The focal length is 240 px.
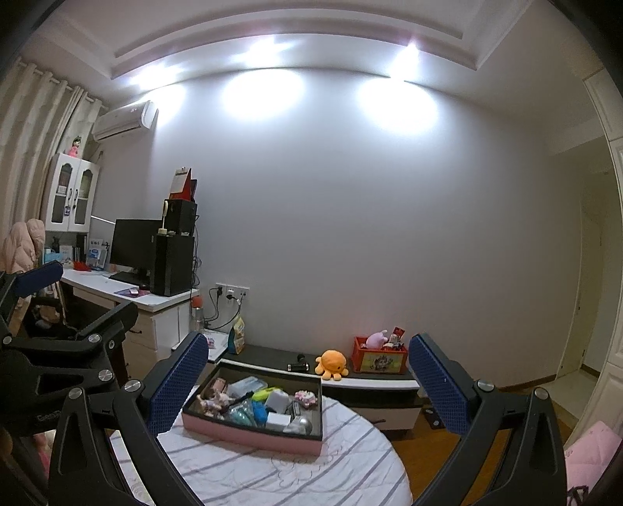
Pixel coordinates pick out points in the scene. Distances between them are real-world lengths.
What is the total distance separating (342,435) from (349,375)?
909 mm

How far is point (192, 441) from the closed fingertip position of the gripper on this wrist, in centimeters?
42.5

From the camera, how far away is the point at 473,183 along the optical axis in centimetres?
141.7

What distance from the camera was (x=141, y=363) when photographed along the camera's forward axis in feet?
3.503

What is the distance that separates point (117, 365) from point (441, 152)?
2.975 metres

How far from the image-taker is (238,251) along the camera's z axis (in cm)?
154.1

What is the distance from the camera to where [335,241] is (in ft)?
4.926

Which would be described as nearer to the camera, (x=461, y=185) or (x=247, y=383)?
(x=247, y=383)

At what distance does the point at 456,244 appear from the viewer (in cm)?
145.6

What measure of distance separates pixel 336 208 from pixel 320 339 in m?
0.861

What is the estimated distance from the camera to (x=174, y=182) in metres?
1.301

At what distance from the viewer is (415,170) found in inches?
56.76

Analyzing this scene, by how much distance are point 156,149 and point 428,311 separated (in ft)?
8.102

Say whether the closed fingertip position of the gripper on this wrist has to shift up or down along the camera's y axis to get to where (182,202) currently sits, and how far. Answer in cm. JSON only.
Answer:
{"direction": "up", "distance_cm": 42.2}

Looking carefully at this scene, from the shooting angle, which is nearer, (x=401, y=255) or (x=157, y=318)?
(x=157, y=318)

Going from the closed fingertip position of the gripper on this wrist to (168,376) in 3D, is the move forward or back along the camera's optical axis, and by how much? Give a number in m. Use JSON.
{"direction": "back", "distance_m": 0.055}

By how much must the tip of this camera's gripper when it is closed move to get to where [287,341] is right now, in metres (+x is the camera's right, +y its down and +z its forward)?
(-0.128, 0.461, 1.426)

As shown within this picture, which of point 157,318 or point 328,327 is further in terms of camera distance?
point 328,327

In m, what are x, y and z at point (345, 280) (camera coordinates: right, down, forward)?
(0.250, 0.087, 1.512)

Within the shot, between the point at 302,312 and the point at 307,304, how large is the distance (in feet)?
0.221

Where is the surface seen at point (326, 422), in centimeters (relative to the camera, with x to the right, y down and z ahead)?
(4.7, 35.8, 46.9)

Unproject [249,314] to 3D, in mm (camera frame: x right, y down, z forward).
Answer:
(-382, 318, 1560)

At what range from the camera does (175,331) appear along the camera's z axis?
4.116 ft

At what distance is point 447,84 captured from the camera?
1.249 metres

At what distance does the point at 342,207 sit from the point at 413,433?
1.565 m

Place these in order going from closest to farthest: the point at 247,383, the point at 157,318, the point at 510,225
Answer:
the point at 247,383 → the point at 157,318 → the point at 510,225

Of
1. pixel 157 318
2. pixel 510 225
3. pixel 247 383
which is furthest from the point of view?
pixel 510 225
